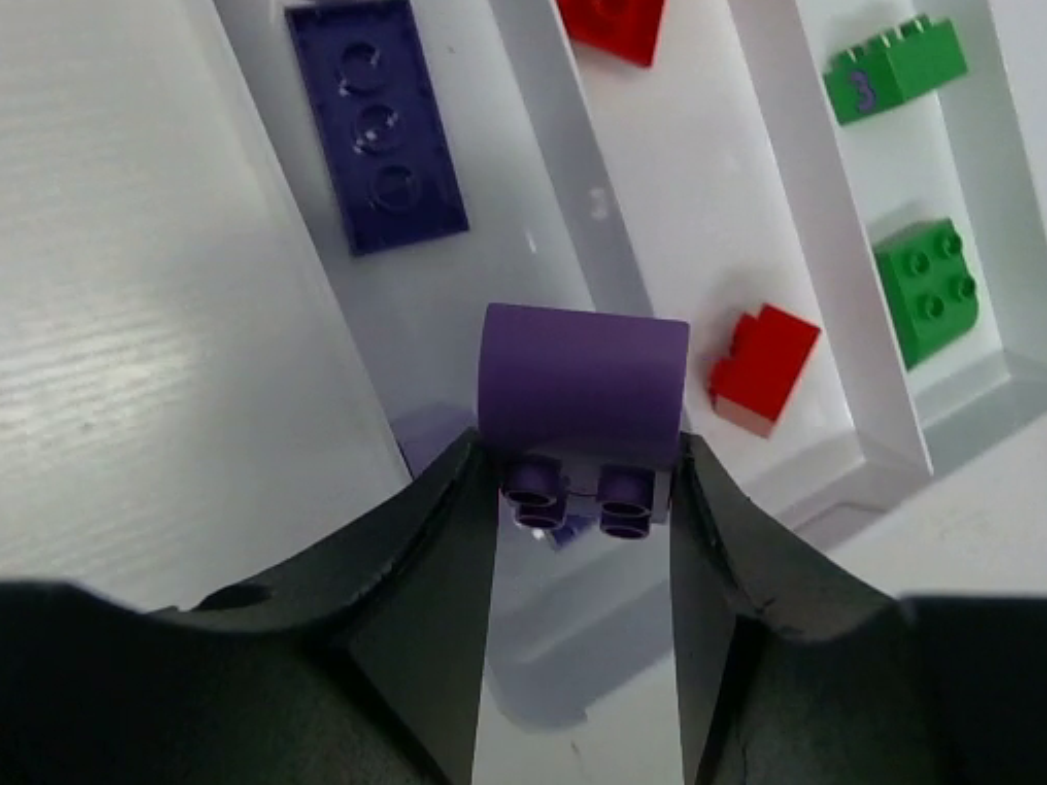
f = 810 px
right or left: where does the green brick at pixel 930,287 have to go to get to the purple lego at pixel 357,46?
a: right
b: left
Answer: b: left
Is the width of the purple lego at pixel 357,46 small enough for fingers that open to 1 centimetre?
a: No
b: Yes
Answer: a: No
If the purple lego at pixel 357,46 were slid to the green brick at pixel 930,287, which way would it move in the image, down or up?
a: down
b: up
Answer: a: down
